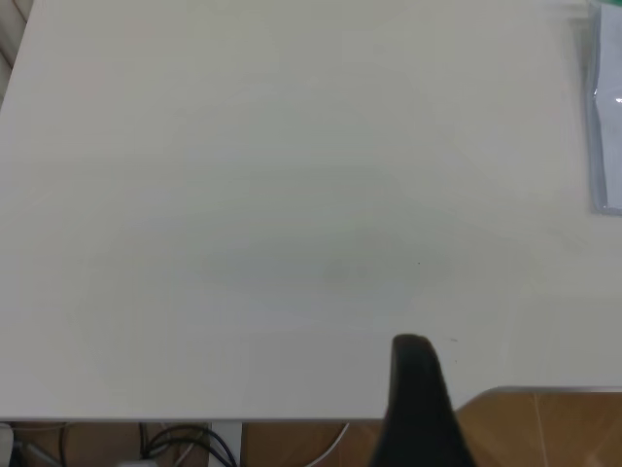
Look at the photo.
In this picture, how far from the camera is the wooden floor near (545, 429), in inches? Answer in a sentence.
The depth is 48.4 inches.
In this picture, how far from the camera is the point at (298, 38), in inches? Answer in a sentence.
The depth is 24.0 inches.
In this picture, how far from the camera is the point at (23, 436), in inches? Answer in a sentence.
The depth is 48.2 inches.
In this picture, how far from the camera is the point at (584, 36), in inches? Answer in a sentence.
The depth is 23.7 inches.
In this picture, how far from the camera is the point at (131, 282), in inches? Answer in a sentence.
The depth is 19.3 inches.
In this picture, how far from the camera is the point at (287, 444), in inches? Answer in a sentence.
The depth is 47.9 inches.
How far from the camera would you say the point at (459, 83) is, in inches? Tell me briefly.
Looks like 22.8 inches.
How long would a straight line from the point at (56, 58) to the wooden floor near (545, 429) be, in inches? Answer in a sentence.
My estimate is 43.9 inches.
